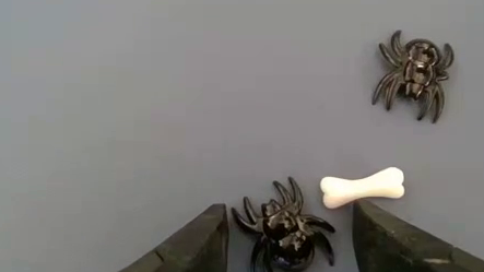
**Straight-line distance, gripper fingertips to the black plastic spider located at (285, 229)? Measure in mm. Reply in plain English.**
Distance from the claw tips to the black plastic spider located at (285, 229) is estimated at 3 millimetres.

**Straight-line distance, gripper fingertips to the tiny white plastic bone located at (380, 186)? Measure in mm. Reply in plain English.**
Distance from the claw tips to the tiny white plastic bone located at (380, 186) is estimated at 30 millimetres.

